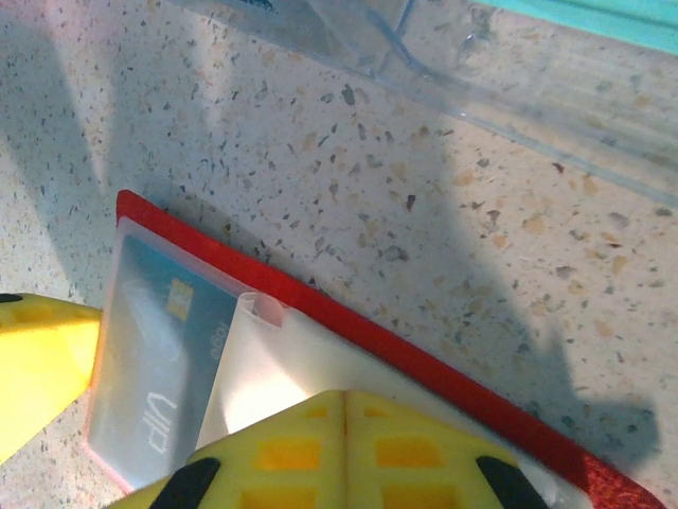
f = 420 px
I want to know how far the point at 343,438 is from the camera. Measure in mm. Number only.
69
i need the depth for the sleeve at 260,371
Measure in mm. Number only.
104
What is the distance between the camera and the point at 642,23, in mm? Number only.
62
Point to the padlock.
not found
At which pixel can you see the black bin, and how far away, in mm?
black bin not visible
